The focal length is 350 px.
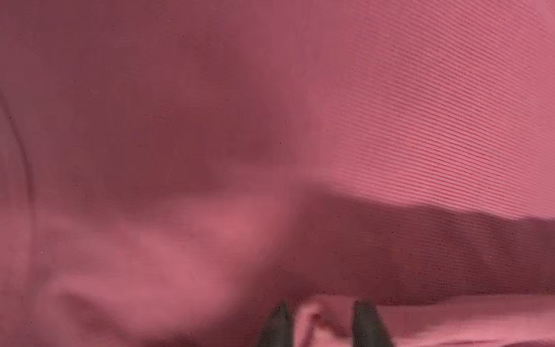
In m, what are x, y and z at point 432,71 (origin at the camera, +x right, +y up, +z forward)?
(0.061, 0.037, 0.126)

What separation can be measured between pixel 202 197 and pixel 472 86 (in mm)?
112

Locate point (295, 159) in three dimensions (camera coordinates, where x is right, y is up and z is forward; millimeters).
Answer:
(7, 5, 126)

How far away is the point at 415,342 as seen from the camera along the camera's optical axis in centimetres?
15.8

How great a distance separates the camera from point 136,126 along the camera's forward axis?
4.49 inches

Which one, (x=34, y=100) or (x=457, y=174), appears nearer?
(x=34, y=100)

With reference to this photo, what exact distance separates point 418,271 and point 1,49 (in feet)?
0.529

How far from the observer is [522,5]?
125 millimetres

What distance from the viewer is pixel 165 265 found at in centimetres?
13.0

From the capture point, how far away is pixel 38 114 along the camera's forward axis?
10.9cm

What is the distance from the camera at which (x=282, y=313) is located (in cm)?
9.9

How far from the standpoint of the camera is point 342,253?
0.467 ft

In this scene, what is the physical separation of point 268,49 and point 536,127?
0.412 ft

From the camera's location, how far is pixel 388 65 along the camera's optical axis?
122 millimetres

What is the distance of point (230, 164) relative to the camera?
12.3cm

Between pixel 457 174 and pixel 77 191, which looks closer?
pixel 77 191

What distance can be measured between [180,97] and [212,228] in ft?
0.142

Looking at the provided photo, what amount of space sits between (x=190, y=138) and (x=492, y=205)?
0.133m

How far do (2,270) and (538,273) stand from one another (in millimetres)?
220

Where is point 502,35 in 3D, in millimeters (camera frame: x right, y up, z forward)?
(94, 54, 127)

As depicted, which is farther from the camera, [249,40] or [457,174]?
[457,174]
